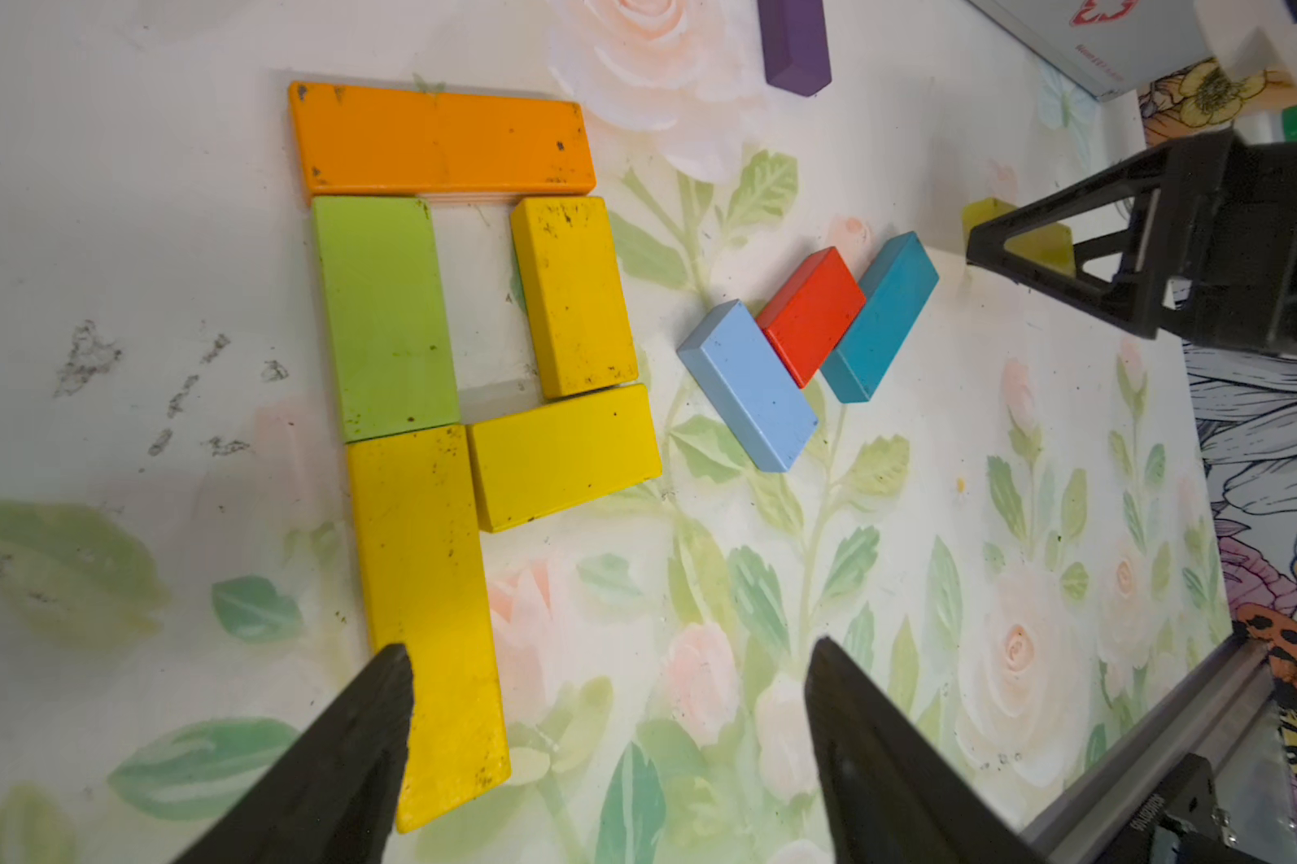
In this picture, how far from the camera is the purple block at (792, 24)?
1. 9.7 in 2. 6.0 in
1
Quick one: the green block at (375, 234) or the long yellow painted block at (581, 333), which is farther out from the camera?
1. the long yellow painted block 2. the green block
1
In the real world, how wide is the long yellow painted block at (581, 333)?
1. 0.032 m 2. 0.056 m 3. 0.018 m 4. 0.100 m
1
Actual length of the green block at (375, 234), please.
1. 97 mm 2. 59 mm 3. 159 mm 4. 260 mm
2
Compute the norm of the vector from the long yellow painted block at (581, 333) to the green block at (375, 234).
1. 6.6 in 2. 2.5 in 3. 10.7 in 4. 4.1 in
2
